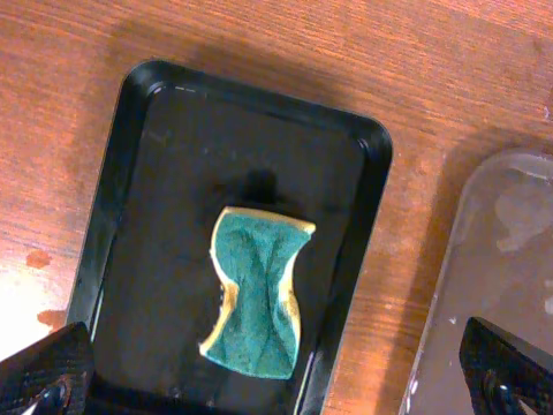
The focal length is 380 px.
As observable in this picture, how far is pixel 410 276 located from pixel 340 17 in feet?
0.702

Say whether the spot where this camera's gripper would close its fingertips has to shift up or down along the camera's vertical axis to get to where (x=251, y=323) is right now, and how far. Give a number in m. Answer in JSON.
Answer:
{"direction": "down", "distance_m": 0.048}

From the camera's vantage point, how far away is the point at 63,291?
29.4cm

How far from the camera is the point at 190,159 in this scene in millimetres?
291

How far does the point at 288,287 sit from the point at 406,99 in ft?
0.573

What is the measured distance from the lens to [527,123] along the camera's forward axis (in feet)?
0.992

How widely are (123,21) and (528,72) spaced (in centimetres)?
32.4

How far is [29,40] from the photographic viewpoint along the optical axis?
0.284 metres

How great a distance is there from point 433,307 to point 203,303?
18.7cm

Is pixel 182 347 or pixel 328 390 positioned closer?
pixel 328 390

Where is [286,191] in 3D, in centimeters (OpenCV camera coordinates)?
(0.8, -1.2, 29.5)

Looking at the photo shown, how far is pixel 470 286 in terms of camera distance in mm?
305

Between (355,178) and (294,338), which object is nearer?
(294,338)

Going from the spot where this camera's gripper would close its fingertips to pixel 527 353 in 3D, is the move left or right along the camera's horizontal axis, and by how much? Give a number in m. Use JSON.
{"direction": "right", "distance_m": 0.049}

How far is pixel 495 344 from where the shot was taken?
80mm

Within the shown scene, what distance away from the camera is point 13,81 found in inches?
11.20

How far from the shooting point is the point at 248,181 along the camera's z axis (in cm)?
29.4

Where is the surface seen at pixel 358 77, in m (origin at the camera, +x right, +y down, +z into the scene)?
(0.065, -0.103, 0.295)

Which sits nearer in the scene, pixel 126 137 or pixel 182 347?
pixel 126 137

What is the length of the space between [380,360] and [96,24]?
0.348 meters

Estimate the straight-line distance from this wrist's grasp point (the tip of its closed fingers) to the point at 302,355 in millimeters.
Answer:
224

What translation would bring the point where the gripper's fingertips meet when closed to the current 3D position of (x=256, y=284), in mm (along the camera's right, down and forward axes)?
(-14, 20, 170)

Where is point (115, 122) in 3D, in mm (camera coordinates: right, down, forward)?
(-106, -56, 248)

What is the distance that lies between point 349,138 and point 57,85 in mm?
229

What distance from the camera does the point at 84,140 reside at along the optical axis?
0.289 m
